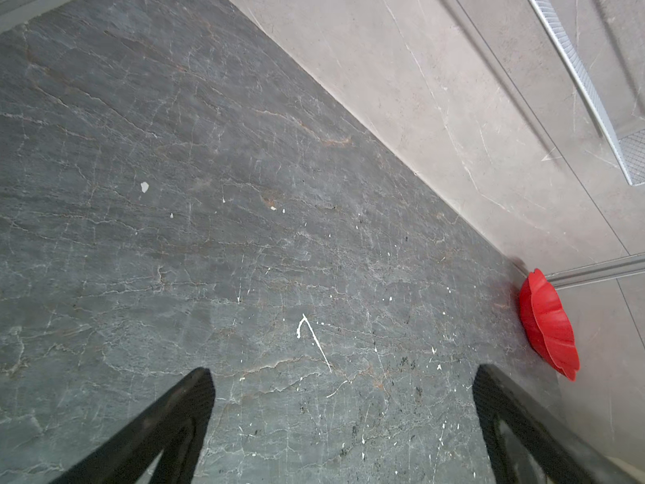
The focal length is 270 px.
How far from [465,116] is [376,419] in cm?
49.8

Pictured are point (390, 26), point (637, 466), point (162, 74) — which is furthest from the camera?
point (637, 466)

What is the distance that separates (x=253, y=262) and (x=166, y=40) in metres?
0.274

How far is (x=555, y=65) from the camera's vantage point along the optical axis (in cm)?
38.9

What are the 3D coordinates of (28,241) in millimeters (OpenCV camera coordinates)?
(-215, -1, 219)

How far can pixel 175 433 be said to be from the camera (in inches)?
3.30

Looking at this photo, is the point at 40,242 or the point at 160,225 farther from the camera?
the point at 160,225

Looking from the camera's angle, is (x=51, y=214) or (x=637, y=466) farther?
(x=637, y=466)

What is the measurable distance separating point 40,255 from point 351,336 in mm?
296

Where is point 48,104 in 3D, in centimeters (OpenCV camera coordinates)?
(-23.5, -11.1, 25.1)

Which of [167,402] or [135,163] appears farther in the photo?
[135,163]

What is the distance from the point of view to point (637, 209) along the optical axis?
0.546 metres

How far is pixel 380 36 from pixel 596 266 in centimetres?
83.0

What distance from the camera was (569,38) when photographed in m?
0.359

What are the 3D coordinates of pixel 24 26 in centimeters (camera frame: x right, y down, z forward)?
(-26.6, -18.1, 26.0)

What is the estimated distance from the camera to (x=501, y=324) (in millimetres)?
589

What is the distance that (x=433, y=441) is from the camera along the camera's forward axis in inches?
14.66

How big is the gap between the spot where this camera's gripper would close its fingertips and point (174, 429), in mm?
50

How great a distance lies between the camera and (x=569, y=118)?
1.450ft

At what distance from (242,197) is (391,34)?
1.141 ft

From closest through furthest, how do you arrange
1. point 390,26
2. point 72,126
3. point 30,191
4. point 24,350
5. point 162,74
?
point 24,350, point 30,191, point 72,126, point 162,74, point 390,26

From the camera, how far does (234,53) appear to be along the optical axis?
0.390m

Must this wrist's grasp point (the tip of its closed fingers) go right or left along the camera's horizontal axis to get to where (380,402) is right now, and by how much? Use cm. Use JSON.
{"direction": "right", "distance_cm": 6.7}

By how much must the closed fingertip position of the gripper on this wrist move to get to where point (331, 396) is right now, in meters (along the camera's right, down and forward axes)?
(0.004, 0.114, 0.214)

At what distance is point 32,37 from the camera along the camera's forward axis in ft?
0.854

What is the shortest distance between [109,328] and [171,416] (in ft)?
0.636

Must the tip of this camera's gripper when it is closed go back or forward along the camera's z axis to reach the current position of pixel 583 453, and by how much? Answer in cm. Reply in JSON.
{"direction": "back", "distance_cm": 3.8}
